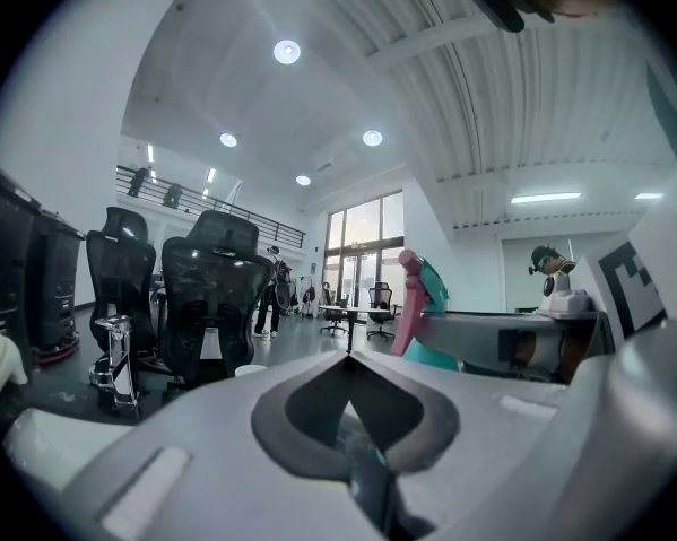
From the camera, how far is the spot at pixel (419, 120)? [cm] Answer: 124.2 centimeters
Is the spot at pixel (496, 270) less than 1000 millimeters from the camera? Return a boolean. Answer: false
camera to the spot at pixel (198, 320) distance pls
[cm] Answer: 66.8 centimeters
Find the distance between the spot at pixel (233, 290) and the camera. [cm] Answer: 75.4 centimeters
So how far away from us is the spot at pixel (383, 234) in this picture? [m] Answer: 5.054 meters
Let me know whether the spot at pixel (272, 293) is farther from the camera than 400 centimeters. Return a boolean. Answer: false
